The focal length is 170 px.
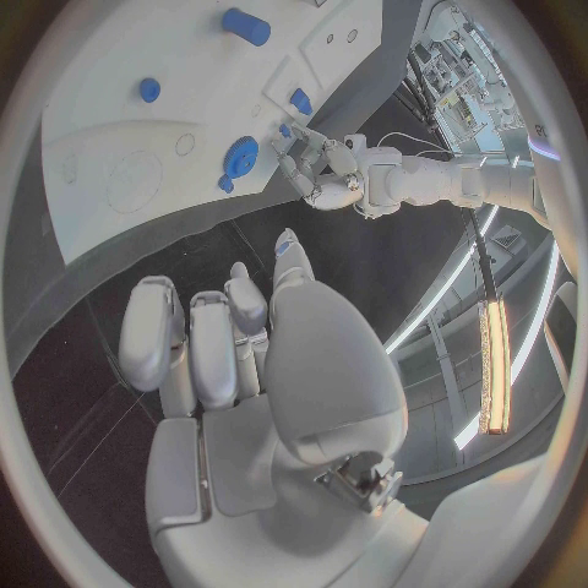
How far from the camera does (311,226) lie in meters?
0.881

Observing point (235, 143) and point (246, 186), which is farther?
point (246, 186)

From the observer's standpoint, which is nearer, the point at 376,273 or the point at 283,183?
the point at 283,183

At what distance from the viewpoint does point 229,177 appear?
8.60 inches

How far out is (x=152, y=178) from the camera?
0.129 meters

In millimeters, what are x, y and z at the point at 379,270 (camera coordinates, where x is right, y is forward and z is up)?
(538, 882, 108)

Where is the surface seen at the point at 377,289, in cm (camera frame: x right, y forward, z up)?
(55.4, 92.8, 1.5)

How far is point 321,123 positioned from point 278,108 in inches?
7.26

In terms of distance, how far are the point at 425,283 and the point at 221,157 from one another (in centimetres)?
116.8

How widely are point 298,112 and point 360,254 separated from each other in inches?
30.12

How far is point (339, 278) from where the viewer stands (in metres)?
0.939

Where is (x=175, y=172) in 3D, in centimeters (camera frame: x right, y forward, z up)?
(-13.6, 15.1, 11.7)

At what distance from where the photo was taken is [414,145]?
0.470 metres

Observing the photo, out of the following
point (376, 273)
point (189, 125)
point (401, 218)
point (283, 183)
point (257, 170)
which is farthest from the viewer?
point (376, 273)

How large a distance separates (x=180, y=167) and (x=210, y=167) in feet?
0.163

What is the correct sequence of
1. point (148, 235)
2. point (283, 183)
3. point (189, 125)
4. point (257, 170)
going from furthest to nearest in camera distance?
point (283, 183)
point (257, 170)
point (148, 235)
point (189, 125)

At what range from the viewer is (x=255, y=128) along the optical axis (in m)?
0.195

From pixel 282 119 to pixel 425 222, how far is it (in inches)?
36.27

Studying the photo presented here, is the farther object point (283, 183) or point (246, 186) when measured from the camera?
point (283, 183)

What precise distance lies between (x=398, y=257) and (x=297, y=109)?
0.883 metres

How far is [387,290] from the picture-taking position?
0.917m

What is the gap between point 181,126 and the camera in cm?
11.4

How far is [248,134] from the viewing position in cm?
19.5
